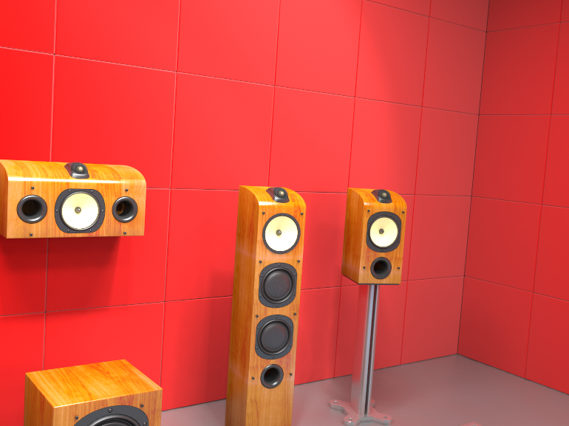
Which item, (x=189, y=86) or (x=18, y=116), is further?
(x=189, y=86)

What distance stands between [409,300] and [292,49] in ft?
5.26

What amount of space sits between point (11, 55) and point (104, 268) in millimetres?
895

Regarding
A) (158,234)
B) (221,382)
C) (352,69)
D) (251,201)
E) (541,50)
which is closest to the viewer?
(251,201)

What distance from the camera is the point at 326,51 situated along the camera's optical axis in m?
3.25

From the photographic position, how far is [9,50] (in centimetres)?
244

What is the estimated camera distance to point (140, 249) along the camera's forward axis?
2.82 m

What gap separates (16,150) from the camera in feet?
8.19

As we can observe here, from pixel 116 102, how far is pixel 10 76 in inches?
15.8

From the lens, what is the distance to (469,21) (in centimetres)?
381

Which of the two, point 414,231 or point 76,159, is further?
point 414,231

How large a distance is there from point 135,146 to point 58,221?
517 millimetres

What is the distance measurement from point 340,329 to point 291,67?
1400 mm

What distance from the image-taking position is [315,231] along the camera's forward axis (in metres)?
3.34

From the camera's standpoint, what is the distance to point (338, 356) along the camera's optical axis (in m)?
3.52

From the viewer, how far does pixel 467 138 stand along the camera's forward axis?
3915 millimetres

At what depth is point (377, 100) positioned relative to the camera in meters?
3.47

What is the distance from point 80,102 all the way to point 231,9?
80 cm

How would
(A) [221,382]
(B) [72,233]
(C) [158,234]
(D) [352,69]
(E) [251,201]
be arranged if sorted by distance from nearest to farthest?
(B) [72,233] < (E) [251,201] < (C) [158,234] < (A) [221,382] < (D) [352,69]

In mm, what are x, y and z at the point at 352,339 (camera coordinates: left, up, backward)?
(-370, -694, -3566)

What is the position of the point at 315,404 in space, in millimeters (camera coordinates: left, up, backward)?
(-148, -918, -3142)

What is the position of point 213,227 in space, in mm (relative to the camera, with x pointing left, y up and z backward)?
(323, -64, -3002)

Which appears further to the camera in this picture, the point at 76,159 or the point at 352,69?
the point at 352,69
